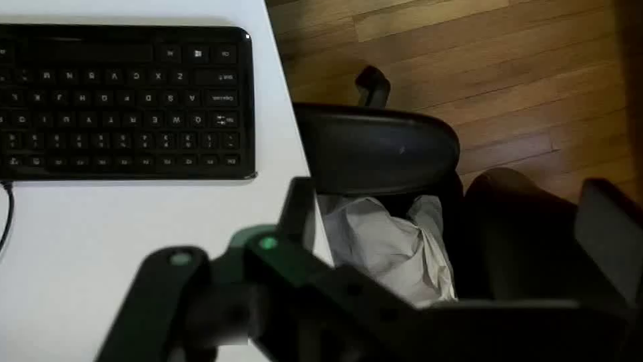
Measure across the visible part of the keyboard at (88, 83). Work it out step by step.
True size ≈ 13.5 cm
Endpoints: (88, 25), (88, 179)
Size in the image = 179 - 25 = 154 px
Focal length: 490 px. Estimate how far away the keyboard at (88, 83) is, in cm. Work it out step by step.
Depth = focal length × true size / size in the image = 490 × 13.5 / 154 = 43.0 cm
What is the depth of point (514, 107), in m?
1.202
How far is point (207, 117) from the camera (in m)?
0.439
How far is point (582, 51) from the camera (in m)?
1.179
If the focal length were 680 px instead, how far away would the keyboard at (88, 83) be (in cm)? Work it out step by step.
Depth = focal length × true size / size in the image = 680 × 13.5 / 154 = 59.6 cm
